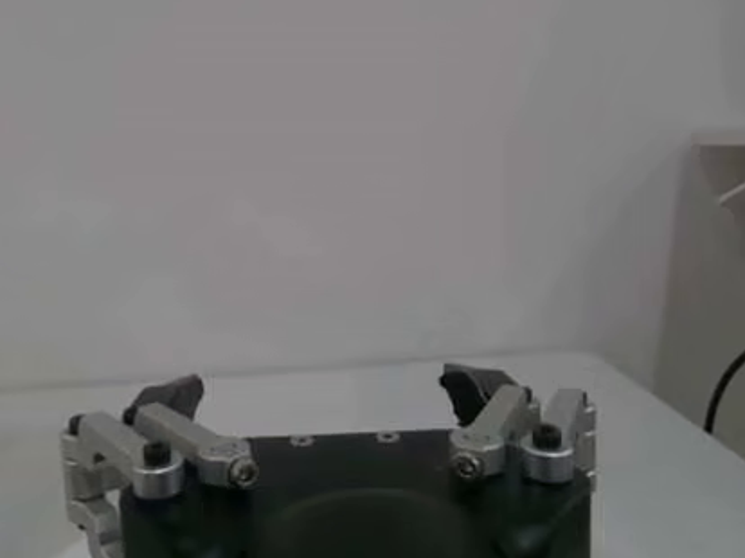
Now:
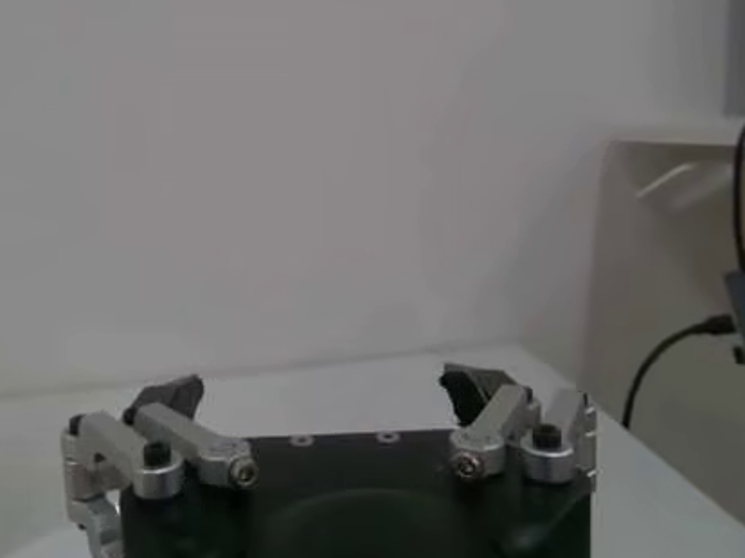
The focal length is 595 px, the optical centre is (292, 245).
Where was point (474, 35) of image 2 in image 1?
[548, 38]
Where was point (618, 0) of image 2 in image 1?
[699, 1]
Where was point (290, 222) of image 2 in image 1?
[360, 223]
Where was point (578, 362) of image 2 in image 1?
[654, 372]
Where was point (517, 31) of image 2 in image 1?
[592, 34]
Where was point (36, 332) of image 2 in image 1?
[114, 325]
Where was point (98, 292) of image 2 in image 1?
[173, 288]
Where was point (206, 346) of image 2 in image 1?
[275, 344]
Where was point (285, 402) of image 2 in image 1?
[354, 399]
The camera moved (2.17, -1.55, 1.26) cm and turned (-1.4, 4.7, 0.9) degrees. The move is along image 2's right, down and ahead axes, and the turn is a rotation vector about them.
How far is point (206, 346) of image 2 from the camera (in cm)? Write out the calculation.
In image 1: (275, 344)
Lens distortion: small
Without the rotation = (275, 344) rotated by (1.4, -4.7, -0.9) degrees = (228, 330)
Shift in x = 228 - 206 = 22 px
Pixels from centre = 228 - 292 = -64 px
Depth = (focal length * move right - pixels from centre * move ahead) / shift = (595 * 2.17 - (-64) * 1.26) / 22 = (1291.15 - (-80.64)) / 22 = 1371.79 / 22 = 62.4 cm
